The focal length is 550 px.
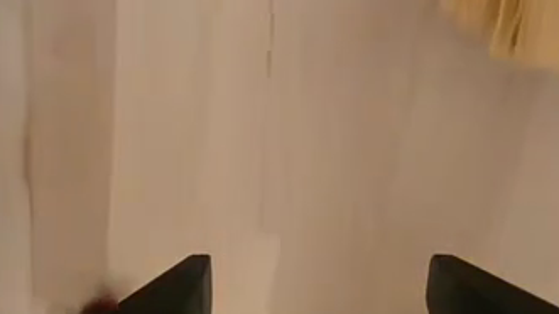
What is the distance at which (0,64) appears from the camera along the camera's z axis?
0.27 m

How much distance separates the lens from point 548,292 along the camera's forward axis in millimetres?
256

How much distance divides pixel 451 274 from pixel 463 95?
0.516ft

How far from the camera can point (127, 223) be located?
0.930ft

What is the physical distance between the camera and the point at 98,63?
10.26 inches

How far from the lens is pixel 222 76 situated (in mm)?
252

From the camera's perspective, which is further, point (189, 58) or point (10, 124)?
point (10, 124)

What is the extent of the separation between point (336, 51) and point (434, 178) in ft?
0.24

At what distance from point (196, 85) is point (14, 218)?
0.13m

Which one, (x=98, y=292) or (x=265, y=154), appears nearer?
(x=265, y=154)

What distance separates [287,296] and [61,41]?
0.17 meters

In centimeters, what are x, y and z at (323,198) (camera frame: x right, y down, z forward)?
(2.1, 2.0, 26.1)

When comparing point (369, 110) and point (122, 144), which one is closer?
point (369, 110)

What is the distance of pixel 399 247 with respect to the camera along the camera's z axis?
262 millimetres

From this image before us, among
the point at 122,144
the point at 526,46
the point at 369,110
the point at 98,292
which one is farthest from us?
the point at 98,292

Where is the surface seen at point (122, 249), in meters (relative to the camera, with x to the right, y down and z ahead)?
(-0.085, 0.050, 0.289)

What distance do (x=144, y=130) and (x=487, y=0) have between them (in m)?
0.16

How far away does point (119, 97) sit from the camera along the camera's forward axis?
26.4 cm

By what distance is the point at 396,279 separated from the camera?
26.7 centimetres

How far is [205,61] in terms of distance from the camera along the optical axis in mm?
252

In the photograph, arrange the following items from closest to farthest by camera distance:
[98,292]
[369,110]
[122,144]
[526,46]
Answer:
1. [526,46]
2. [369,110]
3. [122,144]
4. [98,292]

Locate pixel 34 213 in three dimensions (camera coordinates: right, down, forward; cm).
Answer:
(-13.4, 3.1, 29.2)
